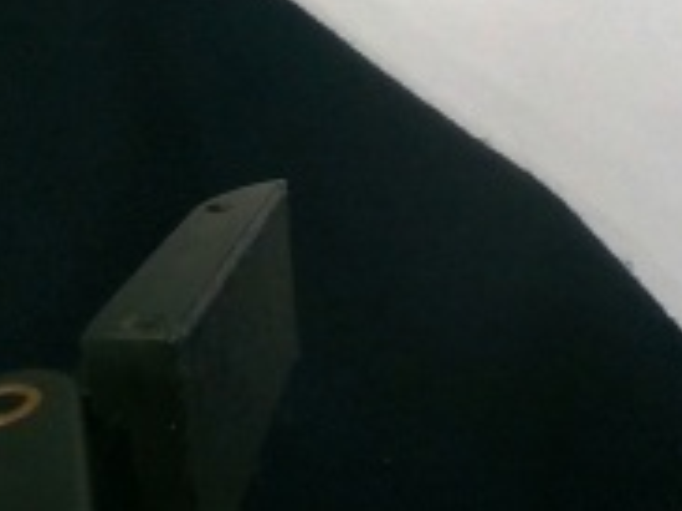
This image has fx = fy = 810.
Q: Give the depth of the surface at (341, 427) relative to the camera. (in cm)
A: Estimated at 15.5 centimeters.
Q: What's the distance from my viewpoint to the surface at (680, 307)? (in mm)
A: Around 163 millimeters.
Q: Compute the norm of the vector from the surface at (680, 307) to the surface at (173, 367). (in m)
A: It comes to 0.124 meters.
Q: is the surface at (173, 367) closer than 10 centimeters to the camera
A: yes
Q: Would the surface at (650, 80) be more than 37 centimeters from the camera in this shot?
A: no
